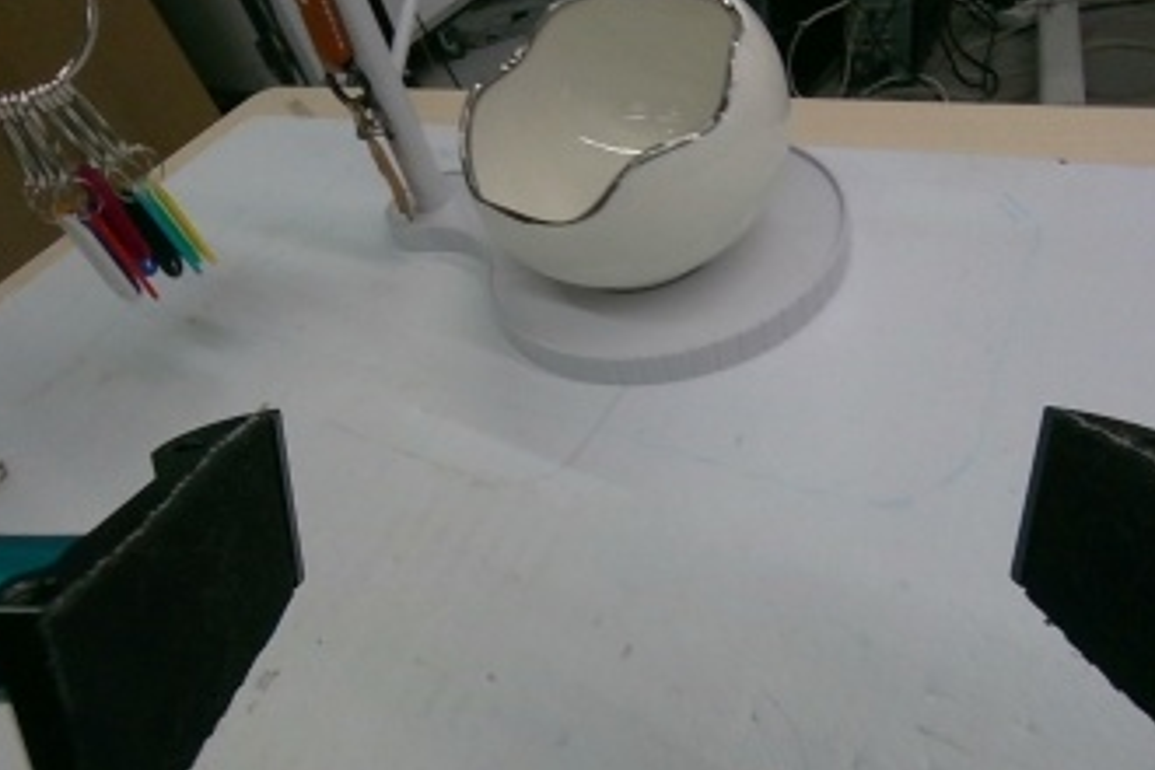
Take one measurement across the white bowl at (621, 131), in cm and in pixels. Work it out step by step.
Actual span ≈ 13.4 cm
Edge pixels: (463, 140), (785, 140)
Span in pixels = 785 − 463 = 322 px
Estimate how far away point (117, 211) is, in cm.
32.2
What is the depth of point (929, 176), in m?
0.35
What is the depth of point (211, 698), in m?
0.07
